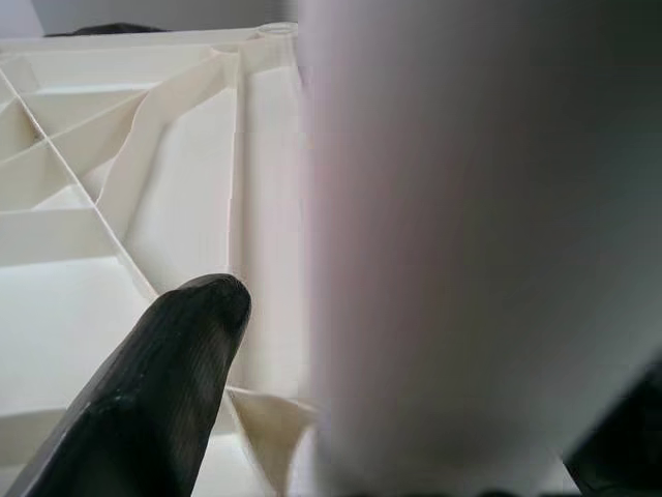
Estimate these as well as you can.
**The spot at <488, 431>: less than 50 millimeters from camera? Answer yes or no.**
No.

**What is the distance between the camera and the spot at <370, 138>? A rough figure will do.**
About 41 millimeters.

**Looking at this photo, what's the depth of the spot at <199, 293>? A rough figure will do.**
About 68 millimeters.

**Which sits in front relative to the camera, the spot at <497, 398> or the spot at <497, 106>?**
The spot at <497, 106>.

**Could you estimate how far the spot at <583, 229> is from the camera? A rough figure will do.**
About 55 millimeters.

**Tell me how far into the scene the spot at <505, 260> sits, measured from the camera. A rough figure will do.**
About 49 millimeters.

